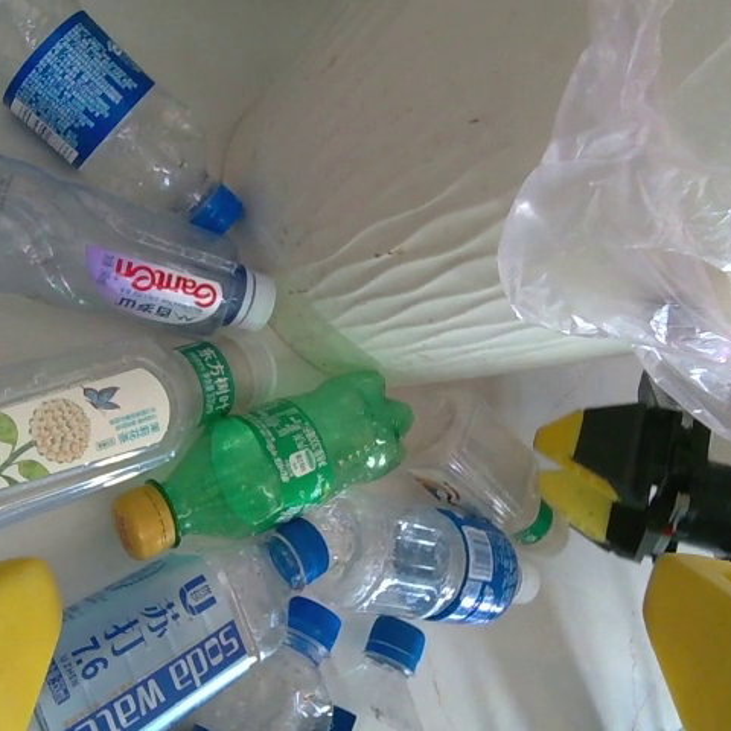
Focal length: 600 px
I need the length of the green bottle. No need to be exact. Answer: 159 millimetres
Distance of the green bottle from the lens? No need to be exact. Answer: 271 millimetres
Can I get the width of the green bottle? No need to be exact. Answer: 54 millimetres
